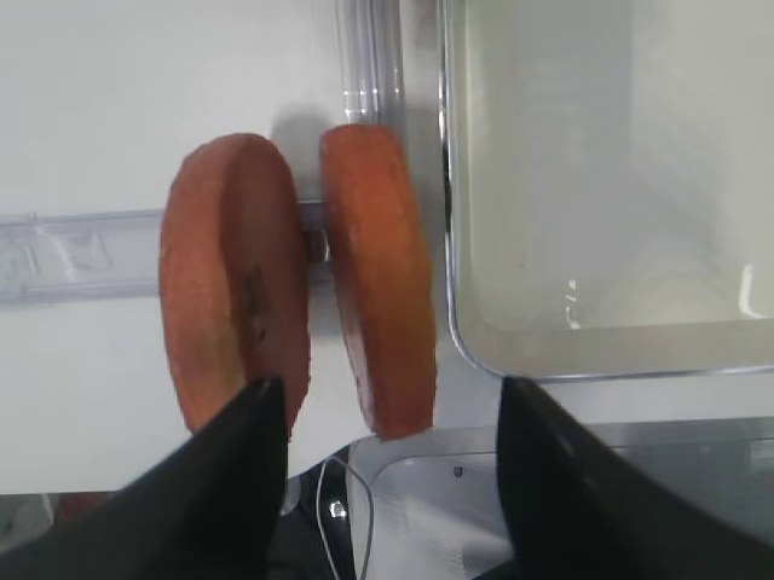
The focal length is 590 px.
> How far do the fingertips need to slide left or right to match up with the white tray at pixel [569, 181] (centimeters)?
6.8 centimeters right
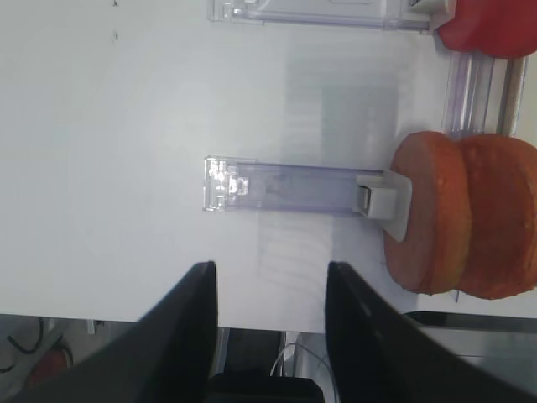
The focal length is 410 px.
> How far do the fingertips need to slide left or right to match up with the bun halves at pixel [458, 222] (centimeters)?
8.9 centimeters right
